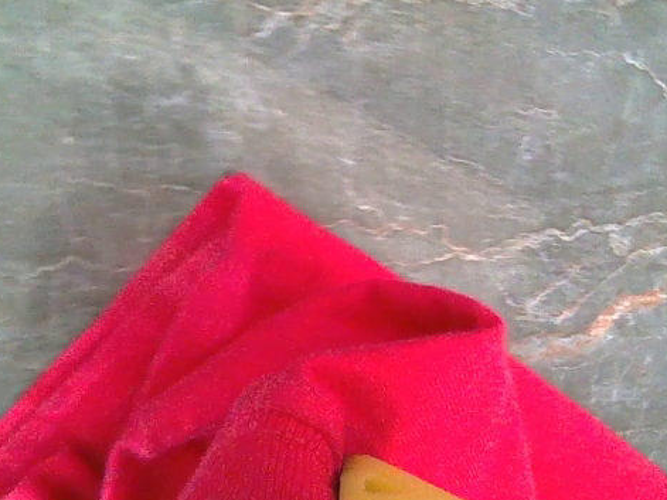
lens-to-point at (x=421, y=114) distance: 6.0 inches.
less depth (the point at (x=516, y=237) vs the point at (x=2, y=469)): The point at (x=2, y=469).
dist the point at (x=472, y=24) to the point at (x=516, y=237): 2.4 inches.
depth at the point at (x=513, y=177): 6.5 inches.
